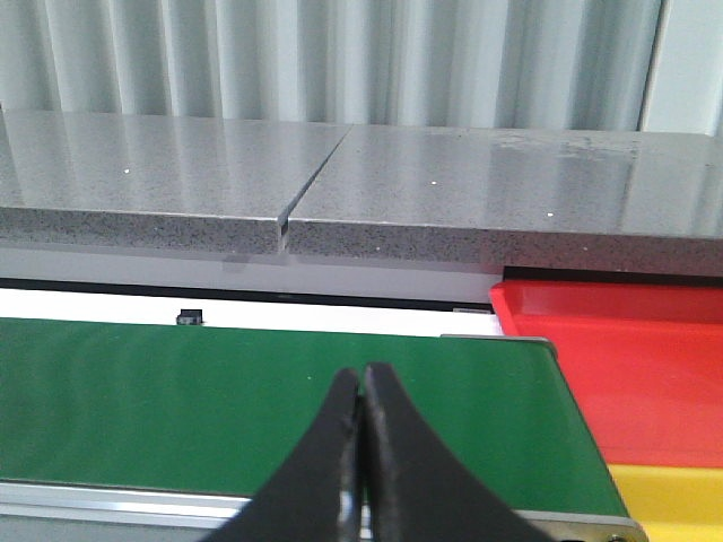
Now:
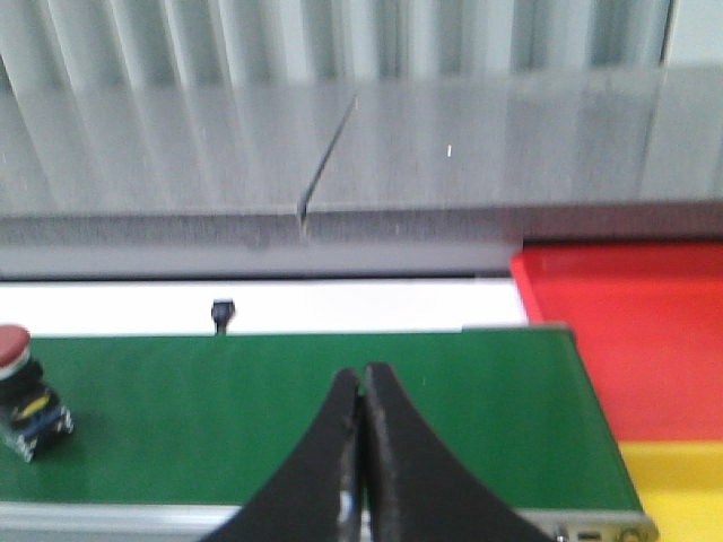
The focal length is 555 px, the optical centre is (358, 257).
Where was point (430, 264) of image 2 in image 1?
[410, 289]
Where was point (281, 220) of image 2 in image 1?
[261, 228]
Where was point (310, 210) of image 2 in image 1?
[291, 221]
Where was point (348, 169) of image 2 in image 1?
[332, 192]
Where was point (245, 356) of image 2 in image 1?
[210, 350]
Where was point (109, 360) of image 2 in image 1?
[60, 347]
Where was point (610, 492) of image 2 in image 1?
[595, 498]
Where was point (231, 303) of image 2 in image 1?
[199, 311]
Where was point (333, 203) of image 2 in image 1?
[315, 218]
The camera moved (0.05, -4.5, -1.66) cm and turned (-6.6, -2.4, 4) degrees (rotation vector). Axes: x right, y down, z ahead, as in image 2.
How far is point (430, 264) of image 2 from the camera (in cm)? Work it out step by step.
Same point in image 1: (410, 289)
Lens distortion: small
Corrected for the turn = (410, 289) rotated by (6.6, 2.4, -4) degrees = (433, 220)
Shift in y = 220 − 264 = -44 px
Pixels from centre = 220 − 257 = -37 px
Depth = (focal length × move down − pixels from centre × move ahead) ÷ shift = (555 × (-4.5) − (-37) × (-1.66)) ÷ (-44) = (-2497.5 − 61.42) ÷ (-44) = -2558.92 ÷ (-44) = 58.2 cm
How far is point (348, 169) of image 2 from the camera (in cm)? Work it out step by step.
Same point in image 1: (332, 192)
Lens distortion: small
Corrected for the turn = (332, 192) rotated by (6.6, 2.4, -4) degrees = (348, 127)
Shift in y = 127 − 169 = -42 px
Pixels from centre = 127 − 257 = -130 px
Depth = (focal length × move down − pixels from centre × move ahead) ÷ shift = (555 × (-4.5) − (-130) × (-1.66)) ÷ (-42) = (-2497.5 − 215.8) ÷ (-42) = -2713.3 ÷ (-42) = 64.6 cm
